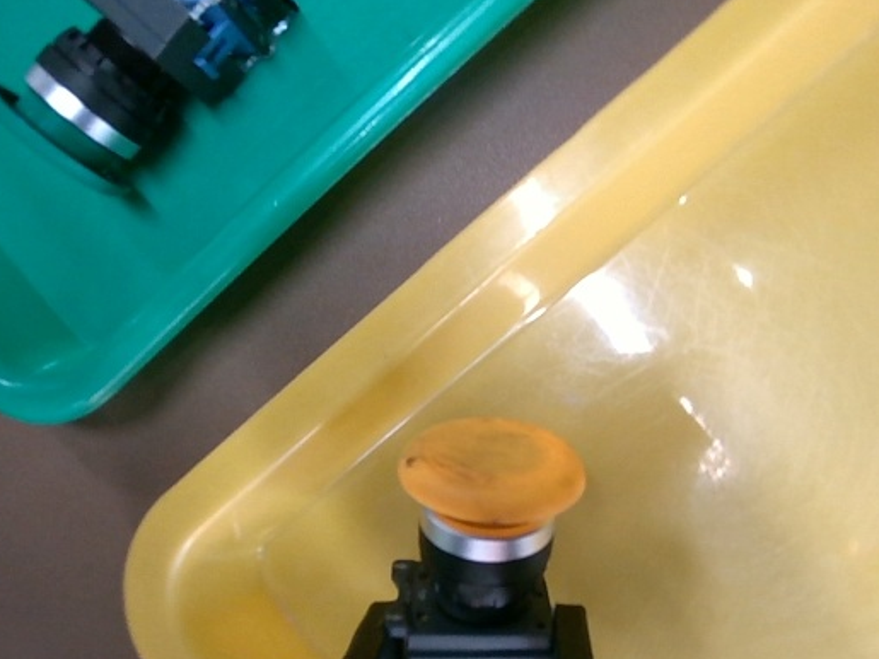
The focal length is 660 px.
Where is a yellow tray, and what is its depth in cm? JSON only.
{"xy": [777, 291], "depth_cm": 18.2}
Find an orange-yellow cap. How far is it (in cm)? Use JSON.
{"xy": [492, 475], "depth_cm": 13.6}
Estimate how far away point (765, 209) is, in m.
0.181
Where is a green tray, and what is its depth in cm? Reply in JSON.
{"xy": [94, 274], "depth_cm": 20.1}
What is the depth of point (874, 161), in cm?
17.8
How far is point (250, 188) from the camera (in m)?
0.195
